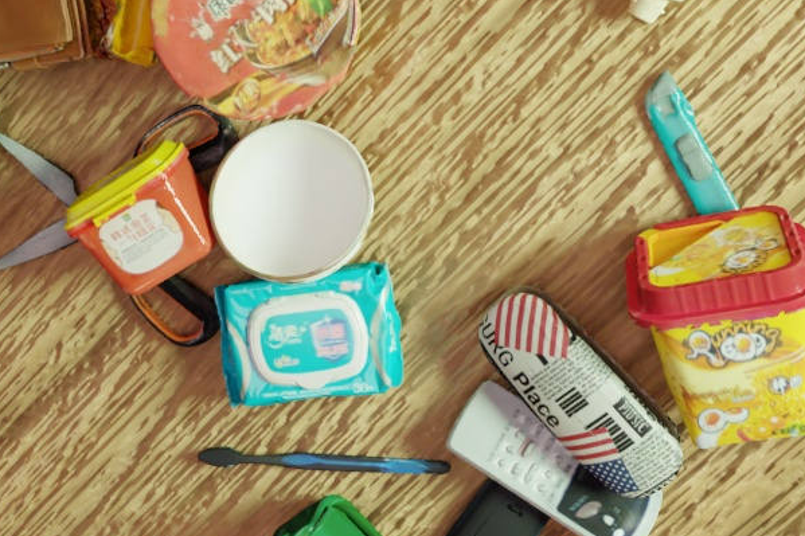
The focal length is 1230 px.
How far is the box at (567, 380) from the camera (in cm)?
82.5
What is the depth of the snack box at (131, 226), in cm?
86.3
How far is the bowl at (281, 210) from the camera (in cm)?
86.0
